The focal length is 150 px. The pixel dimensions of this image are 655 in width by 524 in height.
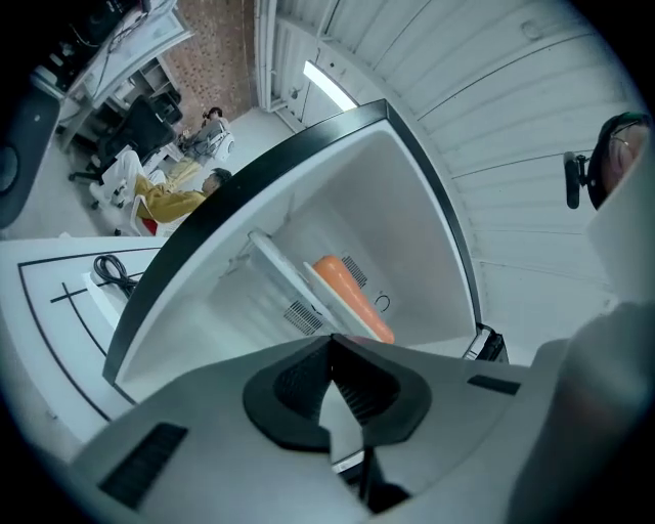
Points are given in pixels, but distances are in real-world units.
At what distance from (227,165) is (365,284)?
348.2 centimetres

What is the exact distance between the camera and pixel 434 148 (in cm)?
123.4

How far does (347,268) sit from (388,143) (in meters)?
0.256

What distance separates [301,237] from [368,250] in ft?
0.481

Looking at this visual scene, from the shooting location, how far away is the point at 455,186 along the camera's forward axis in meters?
1.382

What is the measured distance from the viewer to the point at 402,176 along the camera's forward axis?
0.457ft

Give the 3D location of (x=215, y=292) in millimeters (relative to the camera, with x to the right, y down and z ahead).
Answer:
(-227, 64, 265)

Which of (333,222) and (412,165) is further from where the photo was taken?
(333,222)

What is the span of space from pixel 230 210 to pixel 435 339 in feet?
1.269

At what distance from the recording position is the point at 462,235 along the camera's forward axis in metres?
0.153

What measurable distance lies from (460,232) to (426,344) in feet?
0.801

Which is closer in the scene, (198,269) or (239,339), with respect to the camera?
(198,269)

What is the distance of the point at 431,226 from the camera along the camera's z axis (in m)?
0.157

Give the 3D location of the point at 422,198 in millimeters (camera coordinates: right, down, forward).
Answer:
(97, -65, 141)

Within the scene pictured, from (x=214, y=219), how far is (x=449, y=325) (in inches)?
15.45

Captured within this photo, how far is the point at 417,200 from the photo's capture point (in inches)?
5.82

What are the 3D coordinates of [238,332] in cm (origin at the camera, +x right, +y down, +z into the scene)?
(-19.4, 15.5, 28.8)

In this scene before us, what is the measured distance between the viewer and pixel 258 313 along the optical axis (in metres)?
0.298

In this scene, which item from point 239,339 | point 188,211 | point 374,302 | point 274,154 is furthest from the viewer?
point 188,211

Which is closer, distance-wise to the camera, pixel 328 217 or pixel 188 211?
pixel 328 217

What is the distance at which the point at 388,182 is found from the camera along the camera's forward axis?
0.158 metres

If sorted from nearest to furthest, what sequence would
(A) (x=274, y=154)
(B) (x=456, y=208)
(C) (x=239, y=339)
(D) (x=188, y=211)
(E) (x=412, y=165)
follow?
(A) (x=274, y=154), (E) (x=412, y=165), (C) (x=239, y=339), (D) (x=188, y=211), (B) (x=456, y=208)

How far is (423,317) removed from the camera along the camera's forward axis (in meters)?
0.318
